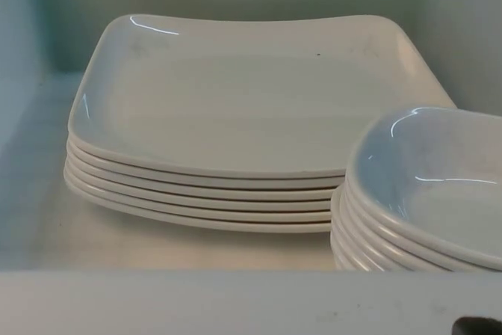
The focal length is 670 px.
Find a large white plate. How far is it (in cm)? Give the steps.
Pixel: (220, 99)
Opposite edges: (76, 96), (448, 97)
Apparent size = √((448 - 76)² + (97 - 96)²) = 372 px
Actual size ≈ 23.3 cm
Depth = focal length × actual size / apparent size = 670 × 23.3 / 372 = 42.0 cm
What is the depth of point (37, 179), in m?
0.435
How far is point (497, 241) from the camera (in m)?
0.283
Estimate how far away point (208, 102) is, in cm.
46.2
